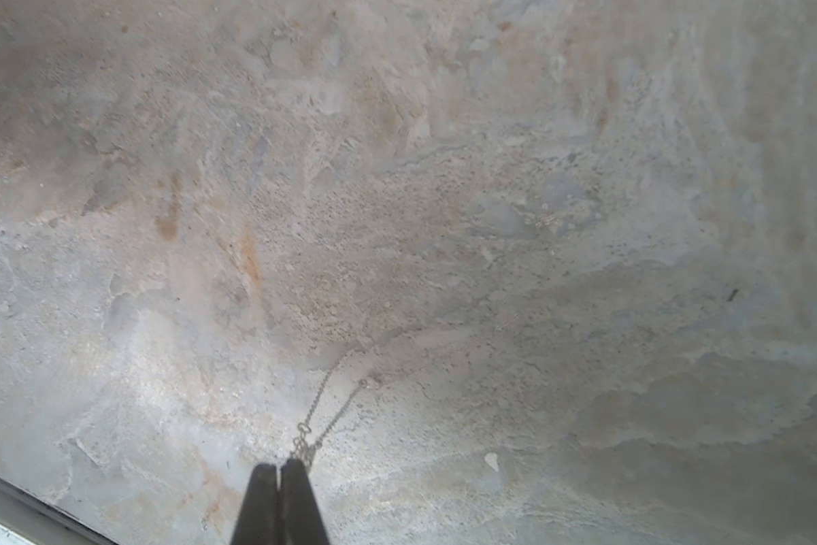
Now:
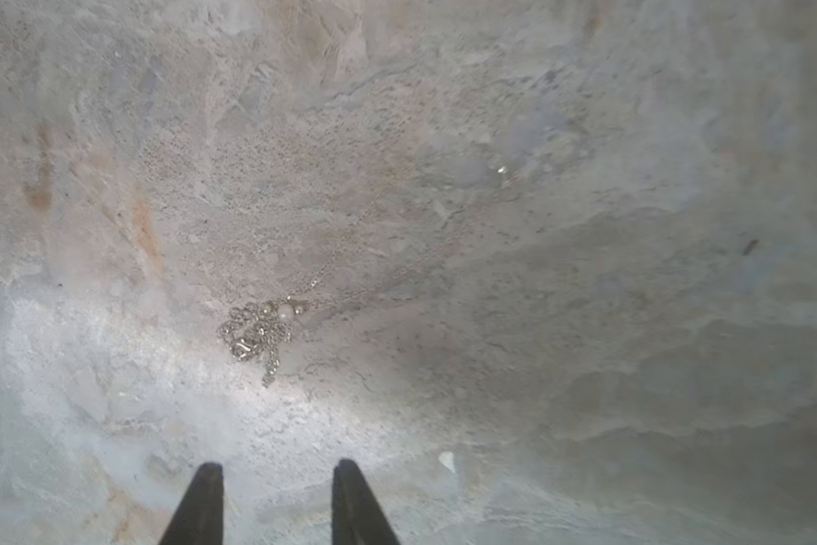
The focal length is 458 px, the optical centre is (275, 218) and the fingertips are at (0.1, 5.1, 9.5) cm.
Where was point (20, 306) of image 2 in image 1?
[144, 314]
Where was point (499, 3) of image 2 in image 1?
[531, 103]
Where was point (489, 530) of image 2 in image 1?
[527, 524]
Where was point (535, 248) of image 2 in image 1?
[562, 287]
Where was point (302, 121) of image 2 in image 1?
[379, 181]
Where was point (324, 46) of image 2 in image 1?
[398, 127]
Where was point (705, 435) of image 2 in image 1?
[706, 448]
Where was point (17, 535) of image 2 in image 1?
[121, 512]
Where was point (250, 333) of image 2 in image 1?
[331, 346]
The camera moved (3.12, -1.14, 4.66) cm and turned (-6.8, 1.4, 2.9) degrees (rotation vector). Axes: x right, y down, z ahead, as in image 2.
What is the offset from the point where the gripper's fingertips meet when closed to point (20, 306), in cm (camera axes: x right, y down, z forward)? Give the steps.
Same point in image 1: (144, 314)
Lens distortion: small
Corrected for the turn = (144, 314) rotated by (6.8, -1.4, -2.9) degrees = (138, 266)
Parallax in x = 138 - 20 = 118 px
Pixels from centre = 138 - 275 = -137 px
Depth = (focal length * move right - pixels from centre * move ahead) / parallax = (458 * 3.12 - (-137) * 4.66) / 118 = (1428.96 - (-638.42)) / 118 = 2067.38 / 118 = 17.5 cm
Right of the camera: about -9.7 cm
Down from the camera: about 3.1 cm
Offset = (right, down, depth) - fingertips = (-9.7, 3.1, 17.5) - (0.1, 5.1, 9.5) = (-9.8, -2.0, 8.0) cm
Between the fingers? no
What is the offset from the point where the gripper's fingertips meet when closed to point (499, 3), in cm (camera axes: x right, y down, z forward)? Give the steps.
Same point in image 1: (531, 103)
Lens distortion: small, but non-square pixels can throw off triangulation
Estimated depth: about 14.9 cm
Right of the camera: about 7.3 cm
Down from the camera: about -6.5 cm
Offset = (right, down, depth) - fingertips = (7.3, -6.5, 14.9) - (0.1, 5.1, 9.5) = (7.2, -11.6, 5.4) cm
Between the fingers? no
